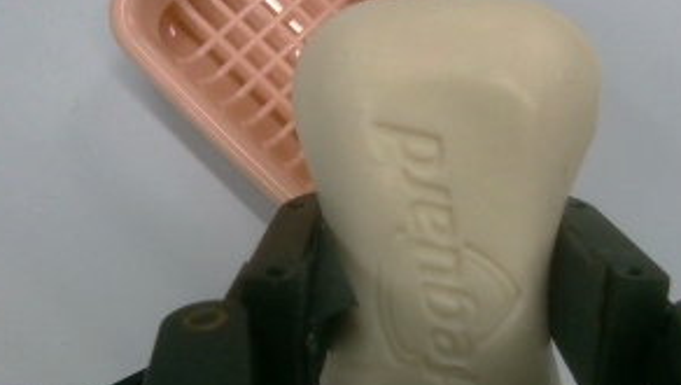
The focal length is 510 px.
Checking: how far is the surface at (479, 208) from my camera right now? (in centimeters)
roughly 8 centimeters
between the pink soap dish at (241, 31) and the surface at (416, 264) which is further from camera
the pink soap dish at (241, 31)
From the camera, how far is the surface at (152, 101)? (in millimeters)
roughly 189 millimeters
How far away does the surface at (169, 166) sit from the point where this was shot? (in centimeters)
roughly 19 centimeters
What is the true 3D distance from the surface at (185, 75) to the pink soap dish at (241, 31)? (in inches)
roughly 1 inch
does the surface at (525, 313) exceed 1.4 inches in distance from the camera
yes
